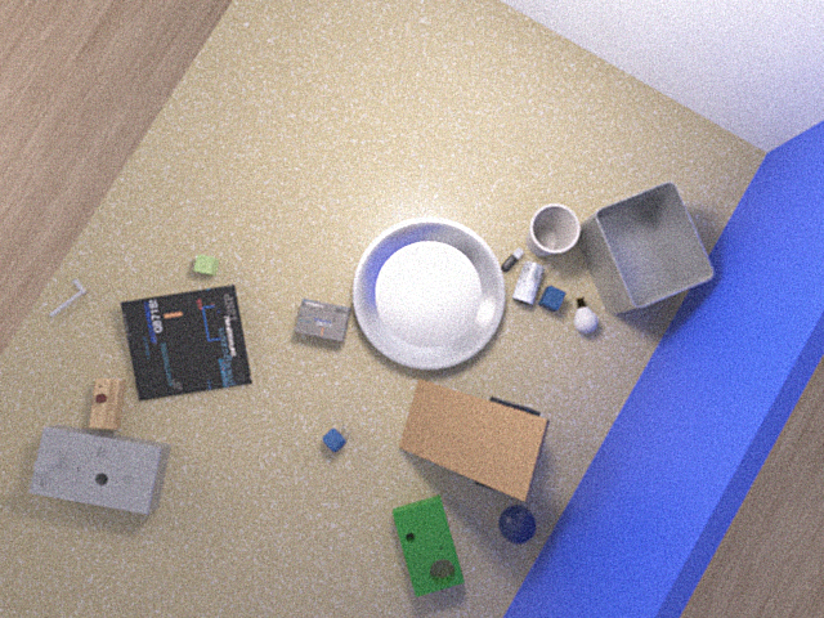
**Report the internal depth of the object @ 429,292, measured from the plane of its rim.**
3 cm.

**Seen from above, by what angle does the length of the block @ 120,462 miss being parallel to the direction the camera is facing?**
80 degrees.

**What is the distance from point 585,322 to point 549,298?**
7 cm.

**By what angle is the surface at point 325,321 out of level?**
0 degrees.

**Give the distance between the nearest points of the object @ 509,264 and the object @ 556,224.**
1 cm.

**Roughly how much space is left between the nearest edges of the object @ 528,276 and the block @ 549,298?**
1 cm.

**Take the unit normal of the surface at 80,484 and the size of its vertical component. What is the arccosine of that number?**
0 degrees.

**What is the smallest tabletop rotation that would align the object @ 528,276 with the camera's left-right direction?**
70 degrees.

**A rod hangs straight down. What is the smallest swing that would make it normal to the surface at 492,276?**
44 degrees.

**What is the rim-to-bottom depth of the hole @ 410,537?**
3 cm.

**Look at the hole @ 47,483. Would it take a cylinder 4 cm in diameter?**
No.

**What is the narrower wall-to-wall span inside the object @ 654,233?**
12 cm.

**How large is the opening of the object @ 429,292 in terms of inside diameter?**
22 cm.

